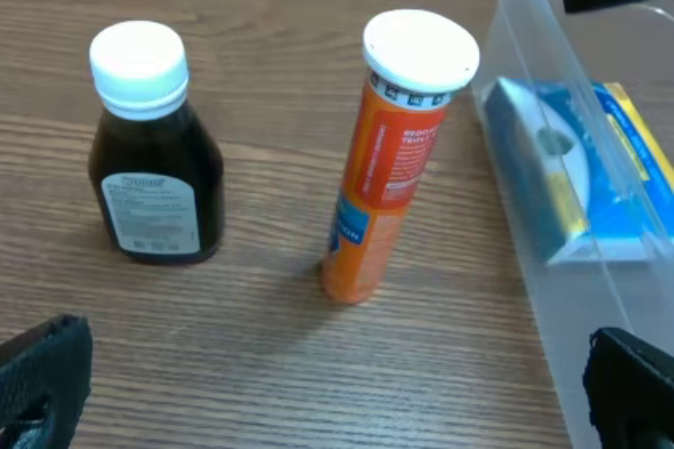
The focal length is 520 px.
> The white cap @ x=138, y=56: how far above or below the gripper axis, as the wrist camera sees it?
up: 0.030 m
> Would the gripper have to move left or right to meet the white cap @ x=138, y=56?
left
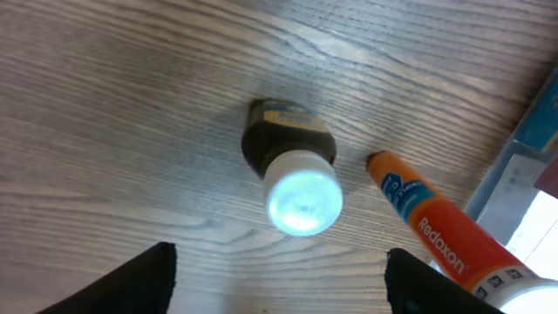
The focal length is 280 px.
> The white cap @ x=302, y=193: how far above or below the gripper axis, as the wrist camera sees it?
up: 0.016 m
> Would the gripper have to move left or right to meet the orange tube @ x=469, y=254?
right
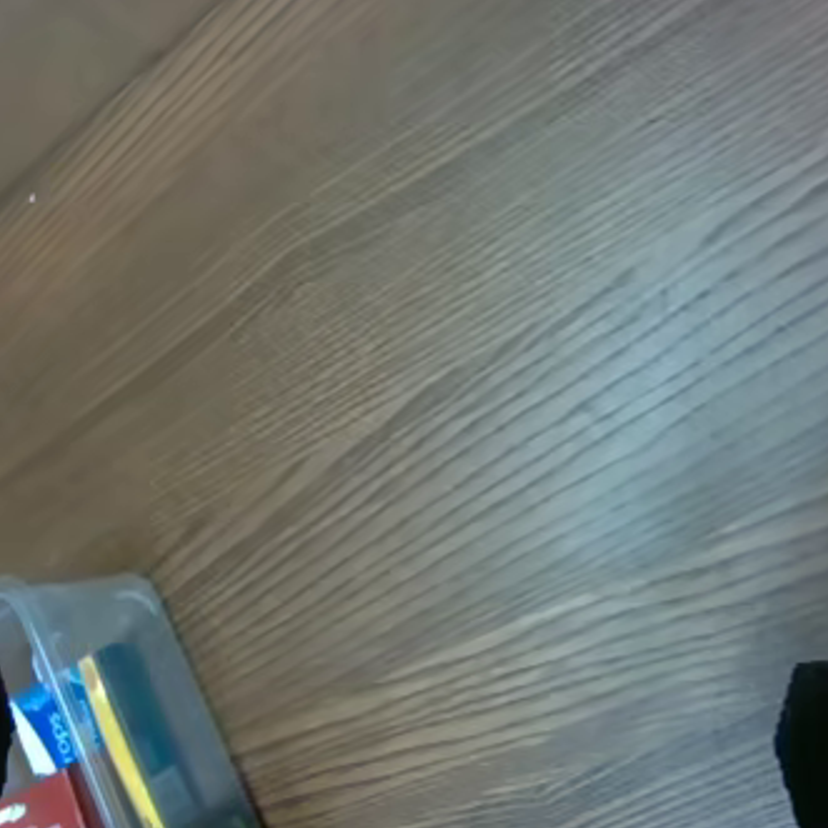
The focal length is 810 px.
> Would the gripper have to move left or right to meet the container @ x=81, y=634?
left
